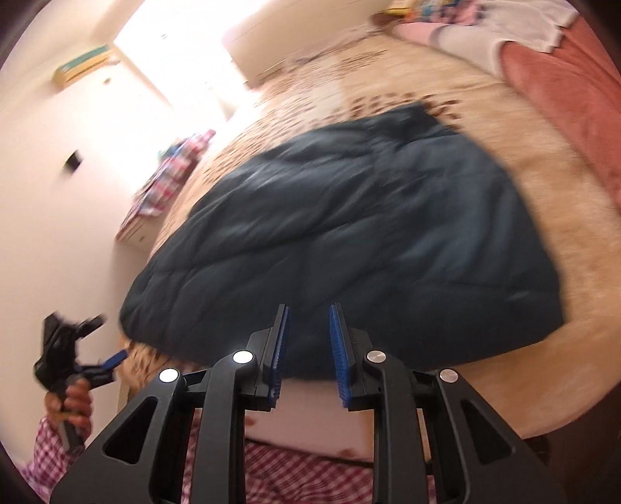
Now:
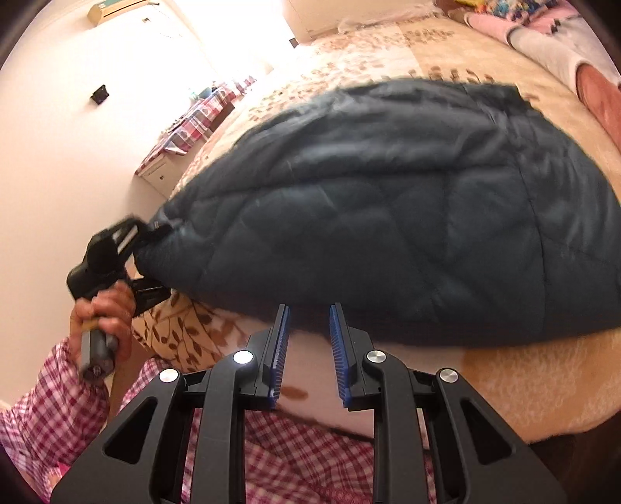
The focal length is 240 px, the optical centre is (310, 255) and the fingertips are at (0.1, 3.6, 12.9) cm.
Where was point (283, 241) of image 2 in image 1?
[211, 309]
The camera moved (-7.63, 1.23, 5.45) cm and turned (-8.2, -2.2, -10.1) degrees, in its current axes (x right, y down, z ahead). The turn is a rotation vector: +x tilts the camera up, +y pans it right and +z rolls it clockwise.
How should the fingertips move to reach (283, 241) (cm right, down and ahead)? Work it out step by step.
In image 1: (211, 309)
Lens distortion: too large to triangulate
Depth ≈ 16.6 cm
Right of the camera = (x - centre x) × depth / focal length = (283 - 310) × 16.6 / 240 = -1.9 cm
Down from the camera = (y - centre y) × depth / focal length = (241 - 255) × 16.6 / 240 = -1.0 cm
From the fingertips = (right, down, depth) - fingertips = (-1.9, -1.0, 16.6) - (0.1, 3.6, 12.9) = (-2.0, -4.6, 3.7) cm
Between the fingers? no
